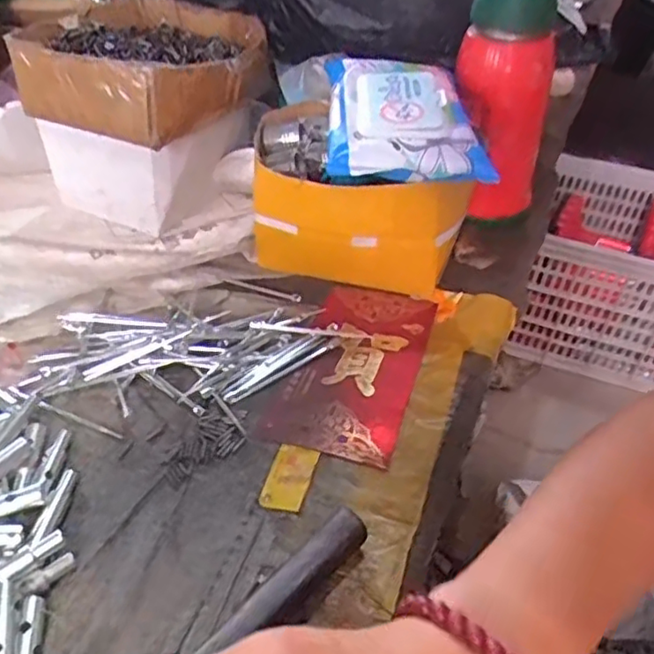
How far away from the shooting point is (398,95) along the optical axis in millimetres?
467

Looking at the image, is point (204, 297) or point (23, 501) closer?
point (23, 501)

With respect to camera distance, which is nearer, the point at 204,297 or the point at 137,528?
the point at 137,528

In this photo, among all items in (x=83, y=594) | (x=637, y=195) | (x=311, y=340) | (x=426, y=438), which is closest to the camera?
(x=83, y=594)

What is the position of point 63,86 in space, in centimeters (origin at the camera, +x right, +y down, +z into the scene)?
(-20.0, -18.3, 48.7)

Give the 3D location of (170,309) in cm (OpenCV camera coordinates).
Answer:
(-11.8, -1.3, 48.4)

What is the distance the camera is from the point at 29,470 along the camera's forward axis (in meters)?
0.37

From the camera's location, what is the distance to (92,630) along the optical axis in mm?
306

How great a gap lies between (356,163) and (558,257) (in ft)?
2.91

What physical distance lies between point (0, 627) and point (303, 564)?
0.14m

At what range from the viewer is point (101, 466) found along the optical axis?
0.38 m

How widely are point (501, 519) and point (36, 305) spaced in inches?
29.95

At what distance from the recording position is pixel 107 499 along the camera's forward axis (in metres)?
0.36

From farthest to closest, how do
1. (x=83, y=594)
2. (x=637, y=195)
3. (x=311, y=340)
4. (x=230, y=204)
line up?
1. (x=637, y=195)
2. (x=230, y=204)
3. (x=311, y=340)
4. (x=83, y=594)

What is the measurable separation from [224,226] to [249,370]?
0.578 feet

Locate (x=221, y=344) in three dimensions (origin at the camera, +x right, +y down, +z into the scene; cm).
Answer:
(-7.5, 1.2, 45.3)

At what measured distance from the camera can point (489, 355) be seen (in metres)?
0.47

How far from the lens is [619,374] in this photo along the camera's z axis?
4.379ft

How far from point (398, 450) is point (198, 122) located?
1.006 ft

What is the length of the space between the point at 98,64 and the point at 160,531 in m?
0.33

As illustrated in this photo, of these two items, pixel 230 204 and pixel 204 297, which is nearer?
pixel 204 297

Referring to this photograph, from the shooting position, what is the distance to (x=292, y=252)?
1.693 feet

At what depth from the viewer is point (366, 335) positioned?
1.529ft
